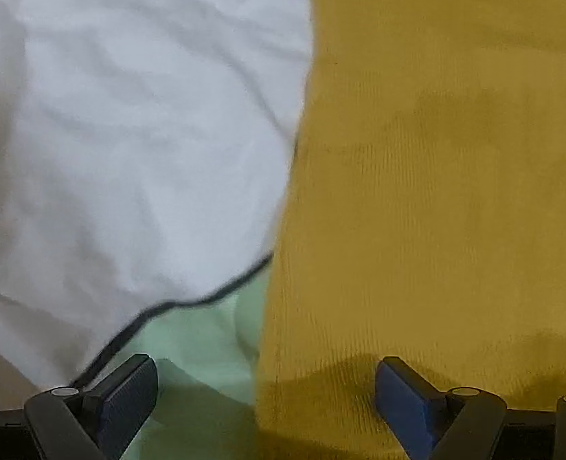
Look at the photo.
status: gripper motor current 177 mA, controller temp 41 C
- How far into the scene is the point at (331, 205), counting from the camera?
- 18.5 centimetres
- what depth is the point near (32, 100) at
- 20.9 centimetres
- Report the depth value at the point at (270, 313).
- 16.5 centimetres
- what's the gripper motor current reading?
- 177 mA
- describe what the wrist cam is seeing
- A close-up of fabric, with a mustard ribbed piece on the right, white and pale green cloth split by a dark line on the left, and dark gripper fingertips at the bottom edge.
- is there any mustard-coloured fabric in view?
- Yes, there's mustard-coloured ribbed fabric on the right side.
